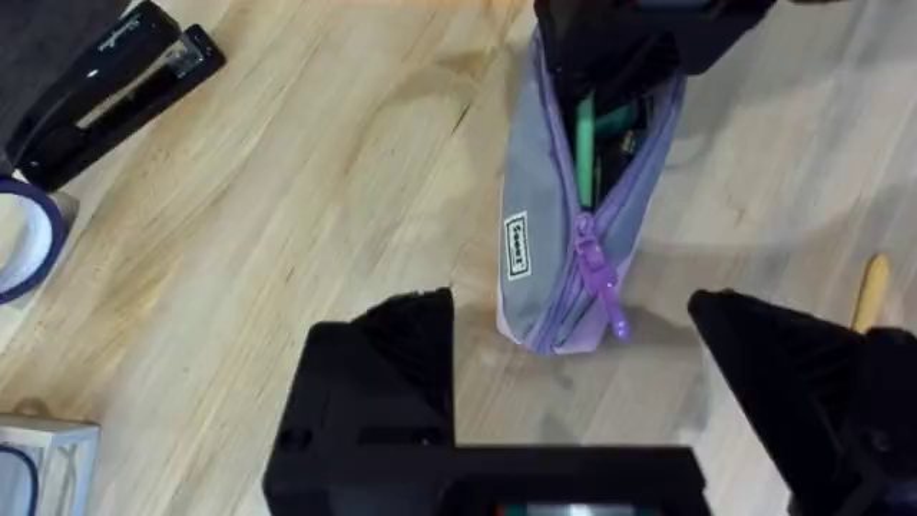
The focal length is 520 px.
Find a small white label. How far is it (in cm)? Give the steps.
Pixel: (517, 245)
Endpoints: (515, 214), (519, 279)
Size in pixels = sqrt((519 - 515)**2 + (279 - 214)**2) = 65 px
Actual size ~ 4.0 cm
Depth = focal length * actual size / size in pixels = 520 * 4.0 / 65 = 32.0 cm
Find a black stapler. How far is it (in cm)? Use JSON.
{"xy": [116, 86], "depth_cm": 39.8}
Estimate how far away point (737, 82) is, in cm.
38.0
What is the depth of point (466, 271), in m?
0.375
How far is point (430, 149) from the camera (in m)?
0.397
